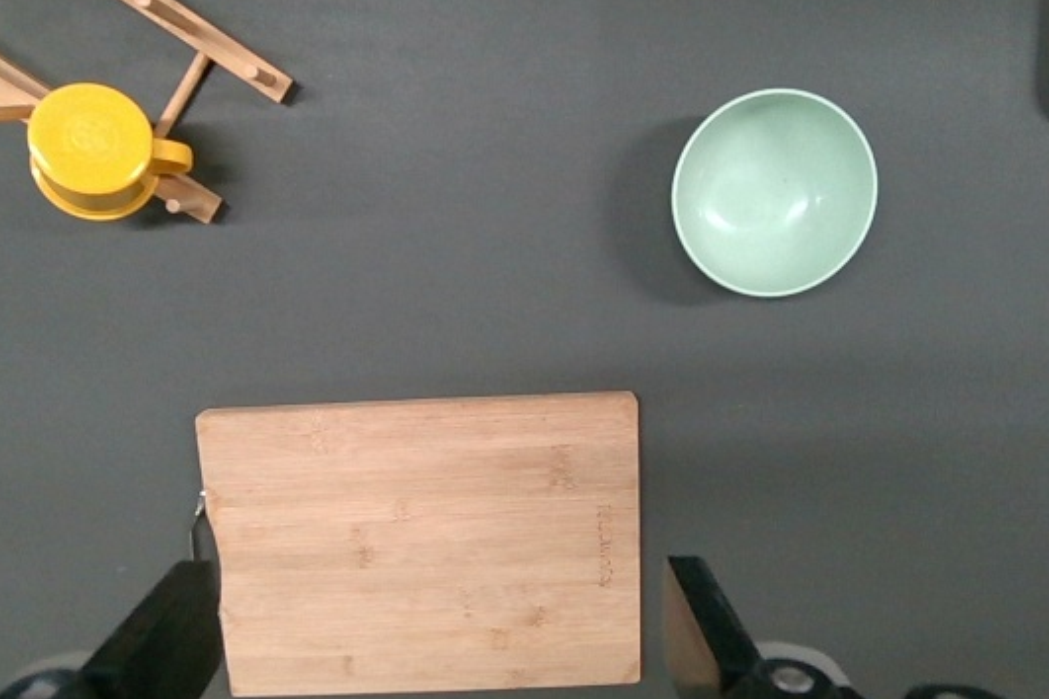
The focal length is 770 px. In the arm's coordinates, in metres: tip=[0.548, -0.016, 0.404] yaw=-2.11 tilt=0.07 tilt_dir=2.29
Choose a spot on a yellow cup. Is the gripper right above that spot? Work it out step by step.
Yellow cup: pixel (97, 156)
Spot straight below the gripper: (489, 318)
Offset right in the picture ~ -0.226 m
Offset up in the picture ~ 0.118 m
Picture right, in the arm's axes = (cos(yaw), sin(yaw)) = (cos(-2.11), sin(-2.11)) = (-0.513, -0.858)
Picture up, in the arm's axes = (-sin(yaw), cos(yaw)) = (0.858, -0.513)
Move = offset right * picture right + offset up * picture up = -0.226 * (-0.513, -0.858) + 0.118 * (0.858, -0.513) = (0.217, 0.133) m
New position = tip + move = (0.548, -0.016) + (0.217, 0.133) = (0.765, 0.117) m
Distance to move = sqrt(0.217**2 + 0.133**2) = 0.255 m
Lined up (within 0.02 m)? 0.255 >= 0.02, so no
